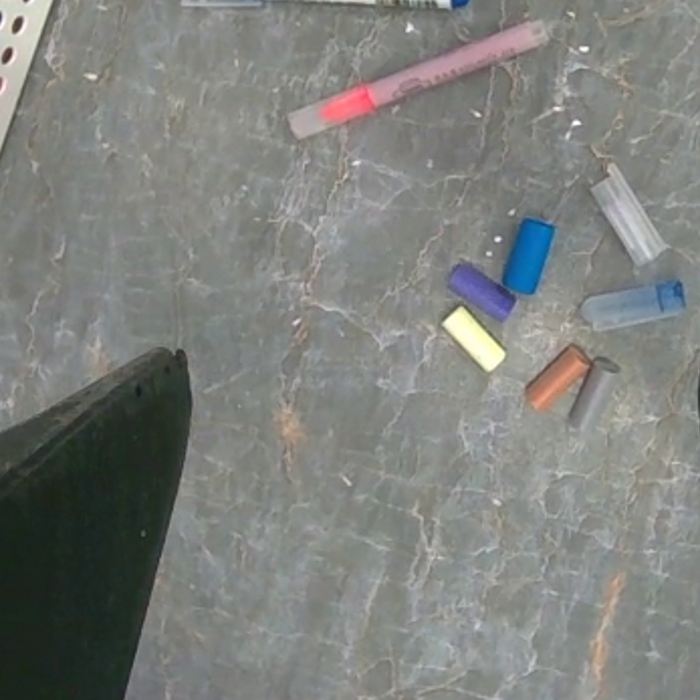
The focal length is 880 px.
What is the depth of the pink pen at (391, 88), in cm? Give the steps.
Real size ≈ 12.0 cm
Opposite edges: (290, 127), (549, 29)
Size in pixels = √((549 - 290)² + (127 - 29)²) = 277 px
Distance = focal length · real size / size in pixels = 880 · 12.0 / 277 = 38.1 cm
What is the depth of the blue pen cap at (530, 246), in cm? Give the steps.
Real size ≈ 3.2 cm
Opposite edges: (516, 291), (540, 220)
Size in pixels = √((540 - 516)² + (291 - 220)²) = 75 px
Distance = focal length · real size / size in pixels = 880 · 3.2 / 75 = 37.5 cm
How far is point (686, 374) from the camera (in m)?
0.381
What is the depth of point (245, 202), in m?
0.406
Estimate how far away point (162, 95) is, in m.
0.407
